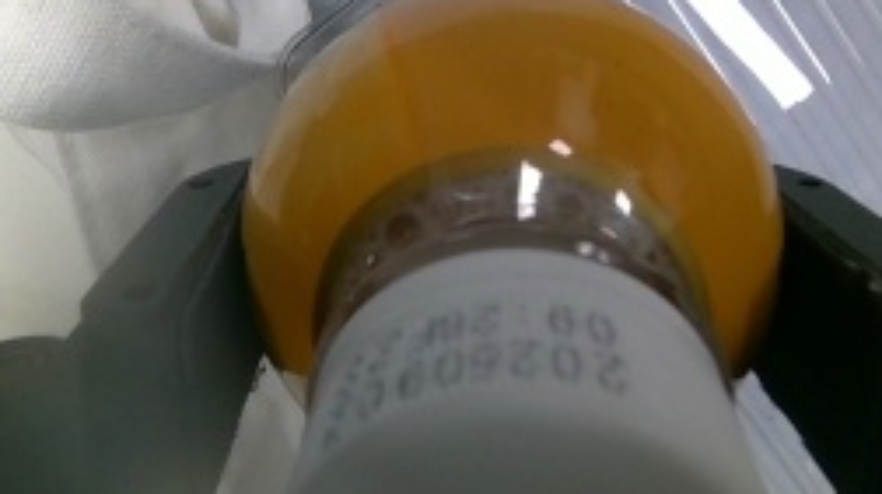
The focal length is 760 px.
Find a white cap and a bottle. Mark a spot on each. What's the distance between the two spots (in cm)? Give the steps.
White cap: at (526, 453), depth ~ 5.0 cm
Bottle: at (512, 229), depth ~ 6.7 cm
Offset across the image ~ 1.3 cm
Depth offset = 6.7 - 5.0 = 1.7 cm
Total distance = sqrt(offset across the image**2 + depth offset**2) = sqrt(1.3**2 + 1.7**2) = 2.1 cm
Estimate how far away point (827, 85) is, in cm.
21.6
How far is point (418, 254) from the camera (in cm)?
6.7
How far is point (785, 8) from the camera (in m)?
0.211
